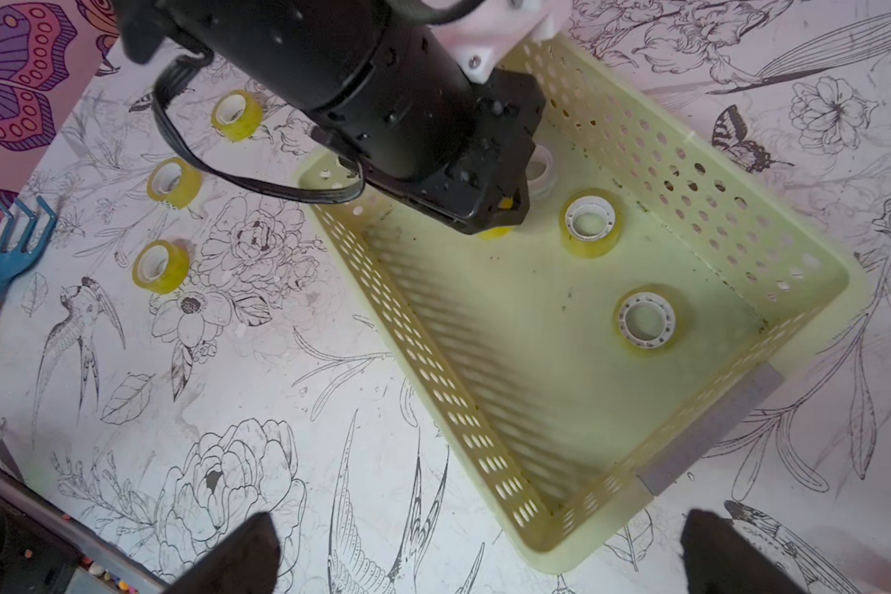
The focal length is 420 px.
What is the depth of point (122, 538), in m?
0.341
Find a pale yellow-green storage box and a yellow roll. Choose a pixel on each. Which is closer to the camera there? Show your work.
Pale yellow-green storage box: pixel (574, 421), depth ≈ 28.9 cm
Yellow roll: pixel (160, 266), depth ≈ 42.1 cm
Comparison: 28.9 < 42.1
Answer: pale yellow-green storage box
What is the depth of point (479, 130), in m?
0.197
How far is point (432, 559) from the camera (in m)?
0.285
